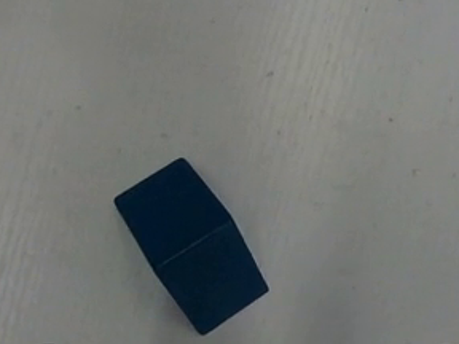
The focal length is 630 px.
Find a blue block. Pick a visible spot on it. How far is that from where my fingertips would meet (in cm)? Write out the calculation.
Where the fingertips would meet: at (250, 340), depth ~ 14.9 cm
Blue block: at (185, 231), depth ~ 19.5 cm
Ahead = object depth - fingertip depth = 19.5 - 14.9 = 4.6 cm
Right of the fingertips ~ -2.1 cm
Down from the fingertips ~ -2.8 cm
Distance = sqrt(ahead**2 + right**2 + down**2) = sqrt(4.6**2 + (-2.1)**2 + (-2.8)**2) = 5.8 cm
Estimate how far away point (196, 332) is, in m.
0.221
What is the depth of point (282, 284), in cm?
22.5
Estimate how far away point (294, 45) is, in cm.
22.5
